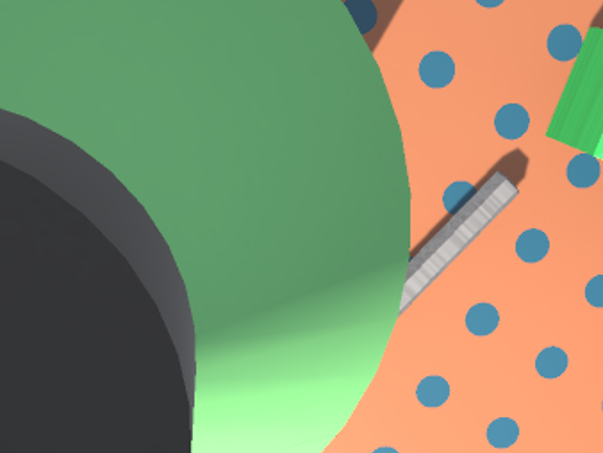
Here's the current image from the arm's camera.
Q1. In this picture, how far from the camera is the spot at column 602, row 275?
Options: 7 centimetres | 13 centimetres | 22 centimetres
A1. 22 centimetres

Q2. How far does the bottle seen at column 24, row 266 lie from the point of view of this shot?
Options: 5 centimetres | 29 centimetres | 16 centimetres | 9 centimetres
A2. 5 centimetres

Q3. Give me the range from the camera to the spot at column 227, row 218.
Options: 8 centimetres | 5 centimetres | 3 centimetres | 2 centimetres
A3. 8 centimetres

Q4. Tell me the distance from the viewpoint to the spot at column 479, row 159.
Options: 41 centimetres | 22 centimetres
A4. 22 centimetres

Q5. If you measured straight from the spot at column 479, row 159 to the bottle seen at column 24, row 266 with a ruler, what would you get?
Options: 17 centimetres | 53 centimetres | 30 centimetres
A5. 17 centimetres

Q6. Compute the depth of the spot at column 366, row 29 in camera coordinates.
Options: 21 centimetres | 29 centimetres
A6. 21 centimetres

Q7. how far between the spot at column 366, row 29 and the spot at column 227, row 218
Options: 30 centimetres | 14 centimetres
A7. 14 centimetres

